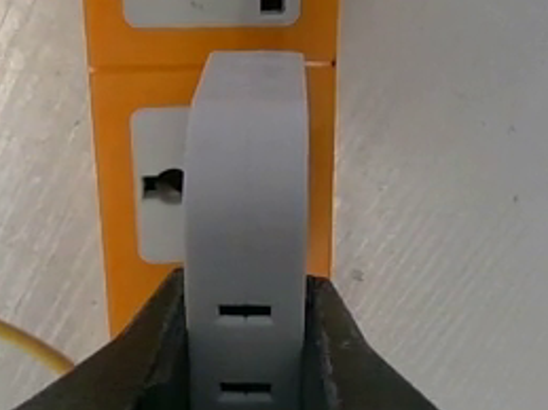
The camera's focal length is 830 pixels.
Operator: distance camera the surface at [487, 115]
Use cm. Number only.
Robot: 20.3
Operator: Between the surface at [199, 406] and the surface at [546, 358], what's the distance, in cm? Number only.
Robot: 14.3
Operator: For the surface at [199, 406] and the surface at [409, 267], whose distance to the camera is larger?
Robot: surface at [409, 267]
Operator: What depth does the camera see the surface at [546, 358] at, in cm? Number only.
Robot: 23.2
